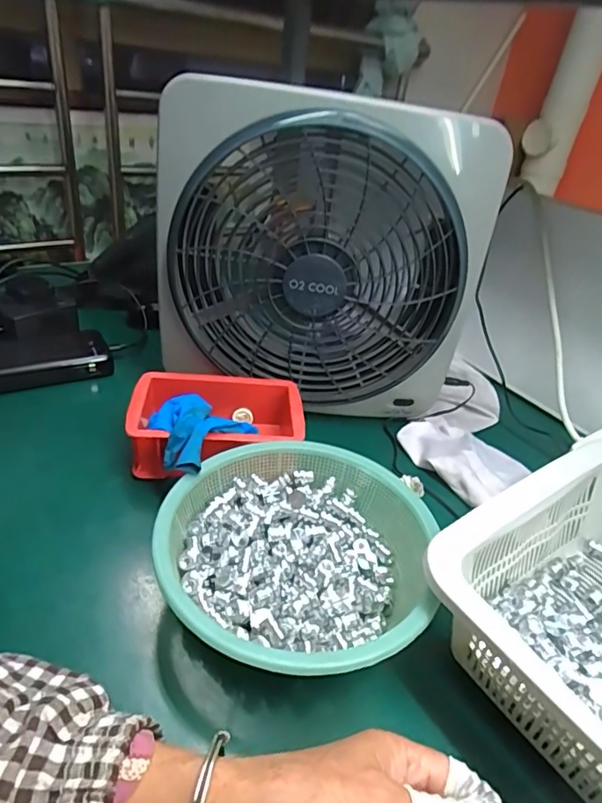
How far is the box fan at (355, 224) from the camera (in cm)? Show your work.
Edge pixels: (156, 198), (502, 196)
Physical size ≈ 32.9 cm
Apparent size = √((502 − 156)² + (198 − 196)²) = 346 px
Focal length ≈ 520 px
Depth = focal length × physical size / apparent size = 520 × 32.9 / 346 = 49.4 cm
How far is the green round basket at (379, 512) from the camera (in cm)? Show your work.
Edge pixels: (152, 529), (438, 529)
Physical size ≈ 20.0 cm
Apparent size = 438 − 152 = 286 px
Depth = focal length × physical size / apparent size = 520 × 20.0 / 286 = 36.4 cm
